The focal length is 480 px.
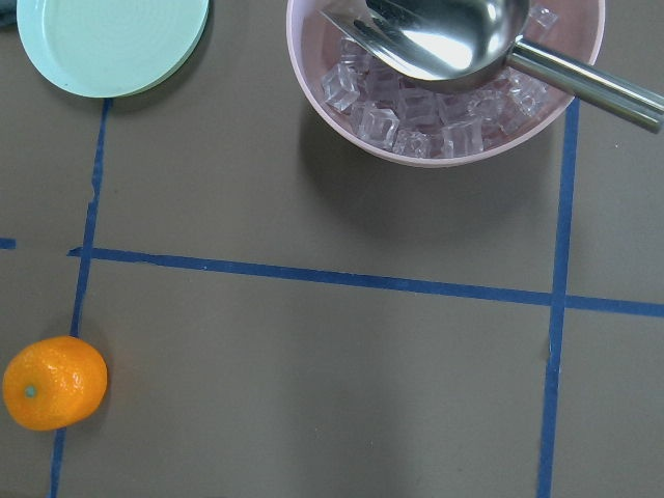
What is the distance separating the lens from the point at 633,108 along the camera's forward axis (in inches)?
10.35

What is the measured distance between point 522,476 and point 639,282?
0.174 metres

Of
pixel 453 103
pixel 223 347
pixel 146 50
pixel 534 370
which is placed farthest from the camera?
pixel 146 50

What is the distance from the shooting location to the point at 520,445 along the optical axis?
1.212 feet

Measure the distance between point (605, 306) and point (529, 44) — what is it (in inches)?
8.17

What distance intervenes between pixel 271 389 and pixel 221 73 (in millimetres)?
279

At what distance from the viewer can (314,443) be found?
15.38 inches

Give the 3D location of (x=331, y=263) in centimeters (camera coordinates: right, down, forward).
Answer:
(-0.2, 1.3, 40.0)

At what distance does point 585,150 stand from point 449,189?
0.359 ft

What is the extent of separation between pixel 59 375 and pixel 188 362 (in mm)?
96

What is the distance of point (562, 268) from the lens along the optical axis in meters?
0.375

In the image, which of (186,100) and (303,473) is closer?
(303,473)

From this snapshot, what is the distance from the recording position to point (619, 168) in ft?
1.231

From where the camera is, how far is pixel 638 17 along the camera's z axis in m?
0.382

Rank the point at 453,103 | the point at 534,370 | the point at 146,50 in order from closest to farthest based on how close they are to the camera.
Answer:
the point at 453,103
the point at 534,370
the point at 146,50

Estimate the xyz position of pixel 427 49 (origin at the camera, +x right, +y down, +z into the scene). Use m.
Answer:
(0.064, -0.134, 0.324)

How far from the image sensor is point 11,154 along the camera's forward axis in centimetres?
44.8

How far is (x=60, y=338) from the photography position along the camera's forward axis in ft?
1.304

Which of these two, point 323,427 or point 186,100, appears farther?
point 186,100

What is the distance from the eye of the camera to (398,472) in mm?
380

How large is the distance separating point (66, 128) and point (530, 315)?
0.438 meters

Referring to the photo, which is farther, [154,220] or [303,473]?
[154,220]

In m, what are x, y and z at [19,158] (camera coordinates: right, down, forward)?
(-0.294, -0.083, 0.447)
